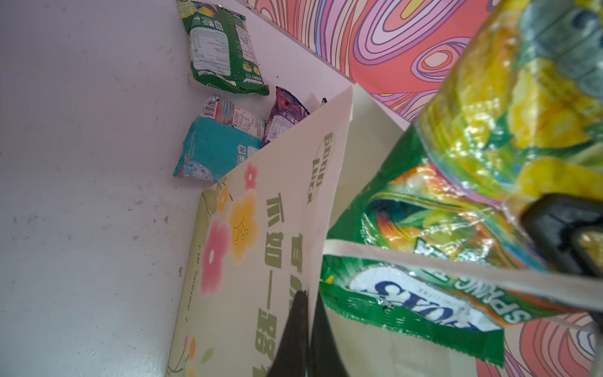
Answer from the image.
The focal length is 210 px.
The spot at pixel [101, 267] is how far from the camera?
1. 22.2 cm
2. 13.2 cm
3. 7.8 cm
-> 1
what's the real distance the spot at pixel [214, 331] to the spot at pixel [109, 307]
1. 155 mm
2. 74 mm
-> 1
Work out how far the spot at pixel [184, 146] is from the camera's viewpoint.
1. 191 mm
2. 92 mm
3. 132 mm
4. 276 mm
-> 4
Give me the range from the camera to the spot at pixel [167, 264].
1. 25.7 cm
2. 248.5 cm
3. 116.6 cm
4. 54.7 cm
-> 1
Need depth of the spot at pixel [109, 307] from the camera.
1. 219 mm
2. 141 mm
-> 1
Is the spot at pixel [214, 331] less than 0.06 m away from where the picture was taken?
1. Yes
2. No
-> 2
